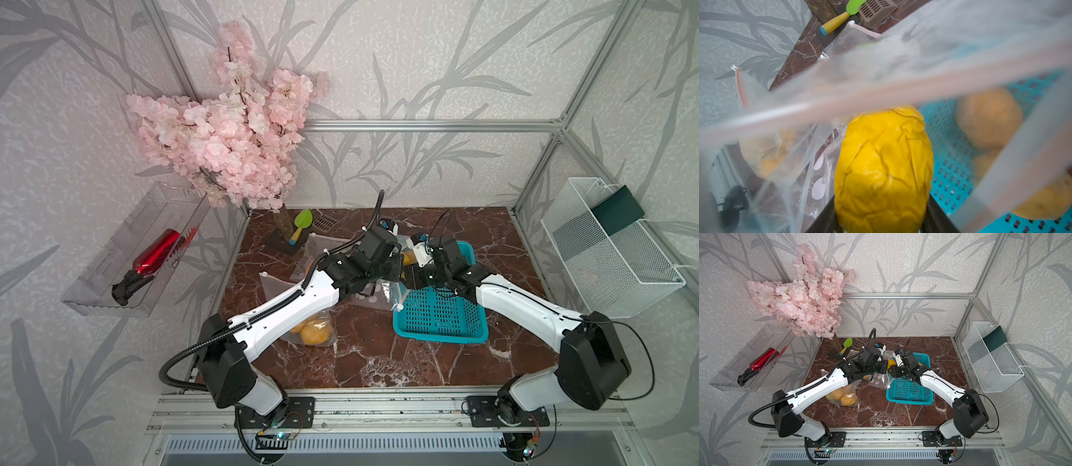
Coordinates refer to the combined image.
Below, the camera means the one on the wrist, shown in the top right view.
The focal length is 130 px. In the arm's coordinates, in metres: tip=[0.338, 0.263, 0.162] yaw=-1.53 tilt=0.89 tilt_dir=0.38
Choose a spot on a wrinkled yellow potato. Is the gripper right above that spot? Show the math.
Wrinkled yellow potato: pixel (884, 167)
Spot straight below the gripper: (881, 192)
Offset right in the image ≈ 0.016 m
Offset up in the image ≈ 0.014 m
Image right, in the arm's axes = (cos(yaw), sin(yaw)) = (cos(-1.53), sin(-1.53)) = (0.041, -0.999)
Image up, in the arm's axes = (-sin(yaw), cos(yaw)) = (0.999, 0.041)
Move = offset right × image right + offset up × image up = 0.016 × (0.041, -0.999) + 0.014 × (0.999, 0.041) = (0.015, -0.015) m
Target = tip + move = (0.338, 0.263) + (0.015, -0.015) = (0.353, 0.248) m
Distance to move = √(0.015² + (-0.015)²) = 0.021 m
Lined up (within 0.02 m)? 0.021 ≥ 0.02, so no
